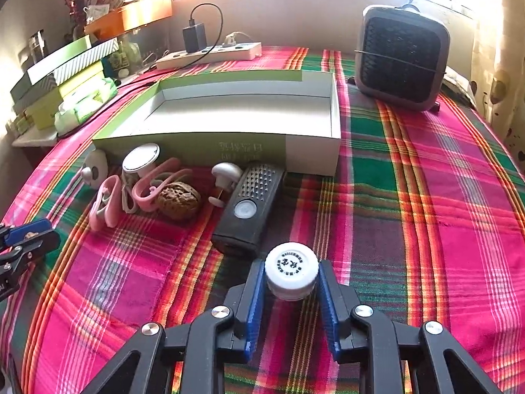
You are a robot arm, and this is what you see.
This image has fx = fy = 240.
Jaw opening for the small bottle? -> About 0.026m across.
I need the actual distance from the plaid cloth located at (428, 219) to the small bottle located at (291, 266), not the on-screen one. -> Around 0.113m, point to point.
What's the depth of the small bottle in this frame? -> Approximately 0.113m.
